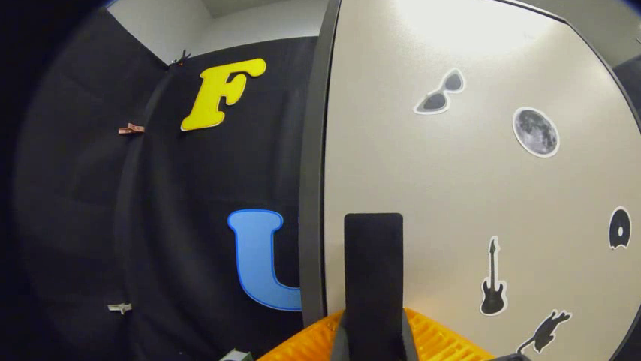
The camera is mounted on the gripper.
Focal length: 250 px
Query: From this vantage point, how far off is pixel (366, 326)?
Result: Pixel (366, 326) sits about 9.5 cm away.
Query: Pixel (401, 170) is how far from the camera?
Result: It's about 15.4 cm away.
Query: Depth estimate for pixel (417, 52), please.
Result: It's about 17.6 cm away.
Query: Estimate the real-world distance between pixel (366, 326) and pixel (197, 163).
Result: approx 59.4 cm
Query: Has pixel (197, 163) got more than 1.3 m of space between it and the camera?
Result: No.
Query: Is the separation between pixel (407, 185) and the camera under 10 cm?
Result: No.
